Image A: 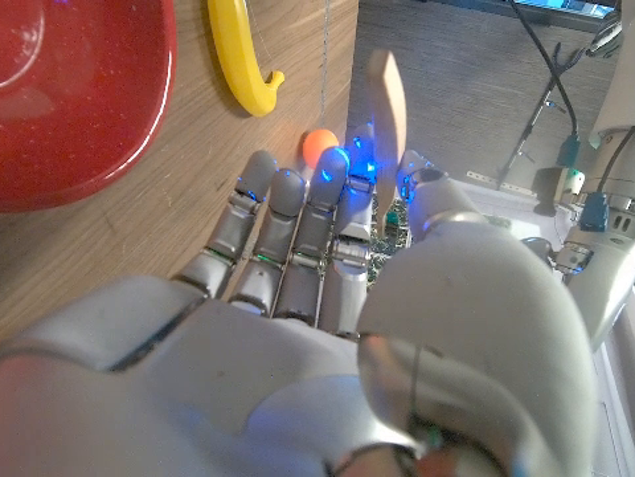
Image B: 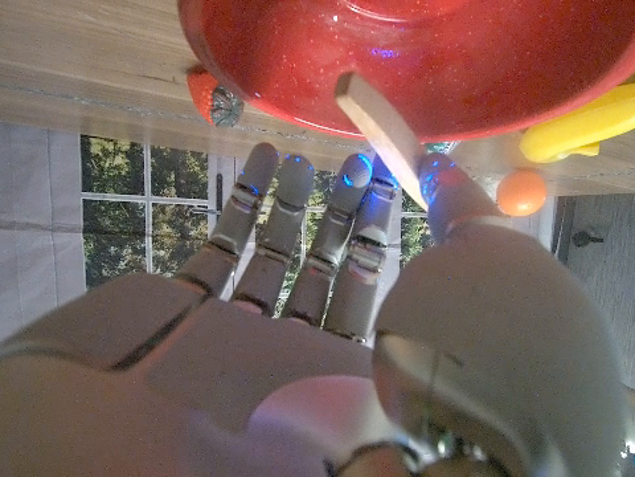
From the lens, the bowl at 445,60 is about 170 mm away.
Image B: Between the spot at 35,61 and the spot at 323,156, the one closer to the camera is the spot at 35,61.
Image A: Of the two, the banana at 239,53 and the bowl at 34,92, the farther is the banana.
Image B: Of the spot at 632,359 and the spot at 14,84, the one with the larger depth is the spot at 632,359.
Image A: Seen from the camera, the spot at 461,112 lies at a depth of 1792 mm.
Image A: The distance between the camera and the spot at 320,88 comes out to 603 mm.
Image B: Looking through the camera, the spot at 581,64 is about 111 mm away.
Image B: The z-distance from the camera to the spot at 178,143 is 603 mm.
